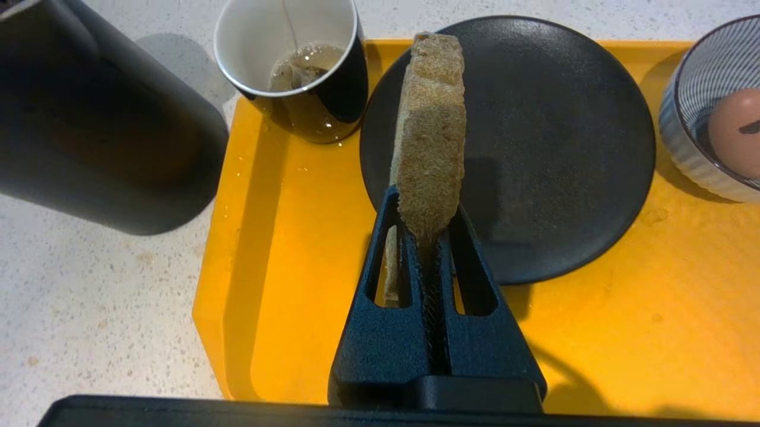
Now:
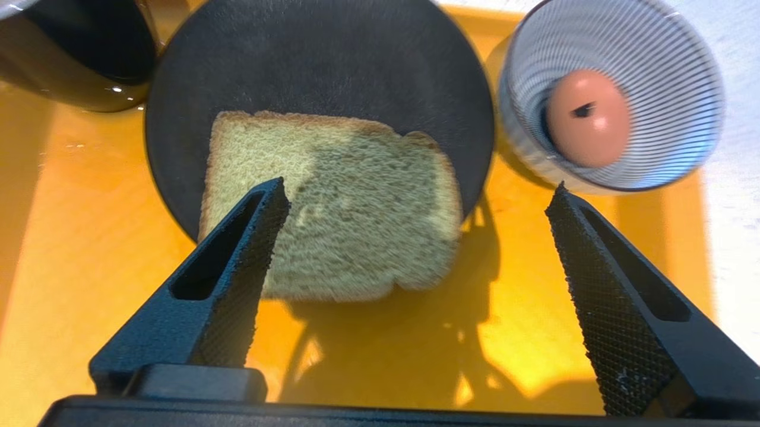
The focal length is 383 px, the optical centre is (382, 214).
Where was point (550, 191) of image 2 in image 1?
[712, 202]
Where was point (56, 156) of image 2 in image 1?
[290, 177]
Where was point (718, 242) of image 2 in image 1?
out of view
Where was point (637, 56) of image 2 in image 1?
out of view
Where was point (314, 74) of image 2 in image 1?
[486, 107]
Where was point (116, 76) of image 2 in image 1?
[345, 117]
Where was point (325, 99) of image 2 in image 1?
[496, 127]
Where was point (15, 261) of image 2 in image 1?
[267, 253]
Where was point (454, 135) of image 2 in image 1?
[614, 153]
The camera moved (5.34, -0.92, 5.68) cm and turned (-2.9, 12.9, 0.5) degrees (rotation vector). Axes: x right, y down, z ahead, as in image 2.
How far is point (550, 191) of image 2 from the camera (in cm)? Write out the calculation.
Same point in image 1: (712, 202)
Lens distortion: small
Corrected for the turn = (712, 202) rotated by (2.9, -12.9, -0.5) degrees = (585, 183)
Disparity in x = 585 - 550 = 35 px
Pixels from centre = 585 - 382 = 203 px
Depth = (focal length * move right - pixels from centre * move ahead) / disparity = (383 * 5.34 - 203 * 5.68) / 35 = (2045.22 - 1153.04) / 35 = 892.18 / 35 = 25.5 cm
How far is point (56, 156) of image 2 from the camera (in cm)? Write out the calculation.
Same point in image 1: (290, 177)
Lens distortion: small
Corrected for the turn = (290, 177) rotated by (2.9, -12.9, -0.5) degrees = (190, 154)
Disparity in x = 190 - 56 = 134 px
Pixels from centre = 190 - 382 = -192 px
Depth = (focal length * move right - pixels from centre * move ahead) / disparity = (383 * 5.34 - (-192) * 5.68) / 134 = (2045.22 - (-1090.56)) / 134 = 3135.78 / 134 = 23.4 cm
